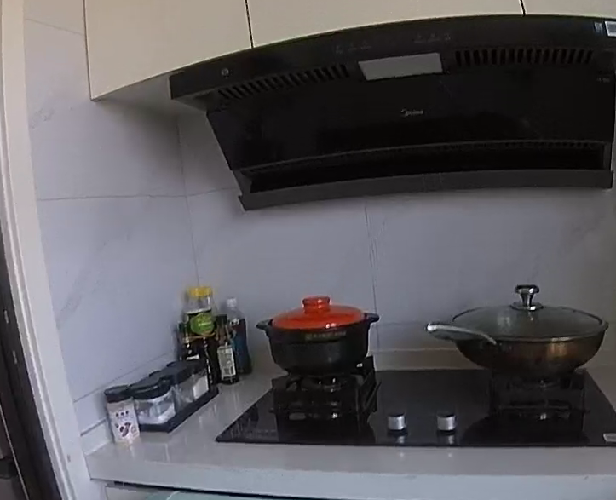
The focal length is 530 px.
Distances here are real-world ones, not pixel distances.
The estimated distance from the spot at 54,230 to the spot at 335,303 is 0.71 m.
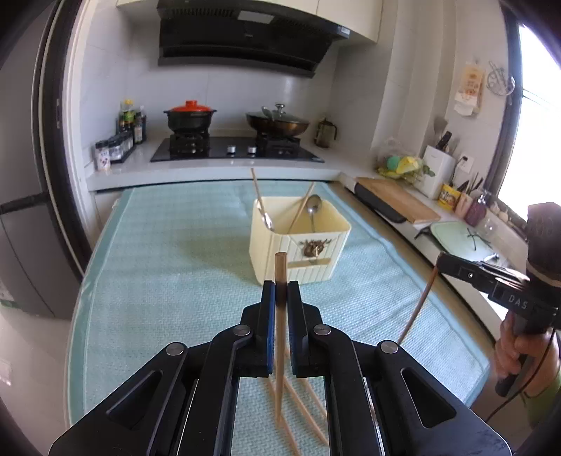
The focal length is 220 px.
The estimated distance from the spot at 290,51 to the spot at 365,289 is 1.17 m.
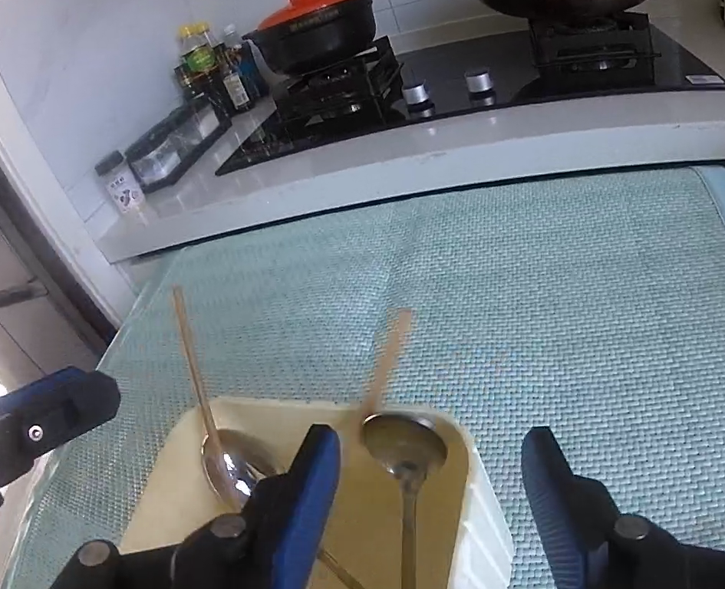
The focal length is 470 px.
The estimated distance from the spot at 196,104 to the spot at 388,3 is 0.46 m.
